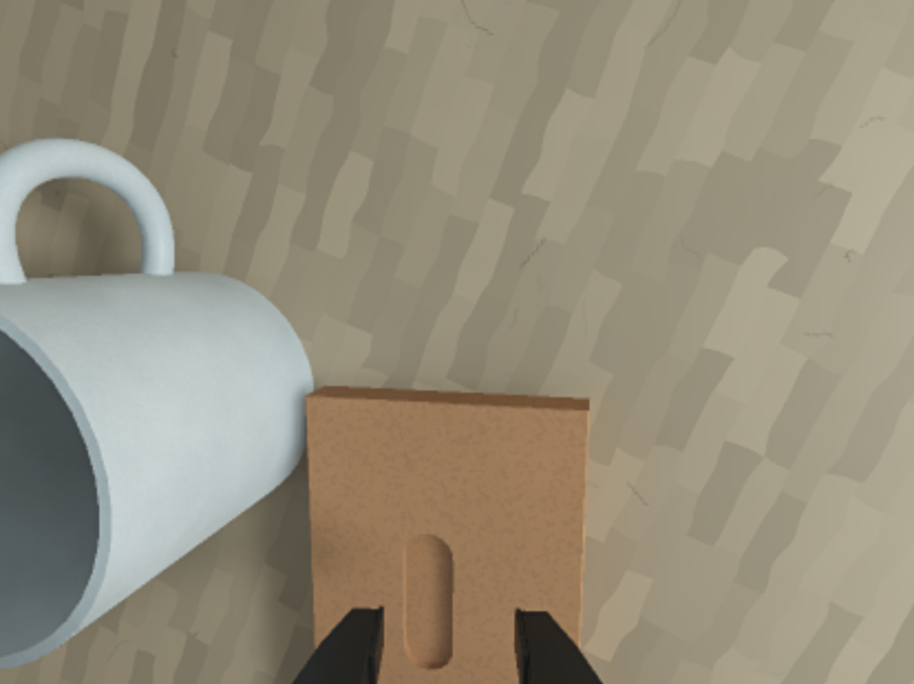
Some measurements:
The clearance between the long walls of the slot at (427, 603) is 1.7cm.
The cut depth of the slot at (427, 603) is 0.4cm.
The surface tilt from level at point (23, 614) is 90°.
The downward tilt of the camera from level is 76°.
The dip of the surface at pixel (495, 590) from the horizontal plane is 0°.
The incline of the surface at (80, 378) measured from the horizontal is 89°.
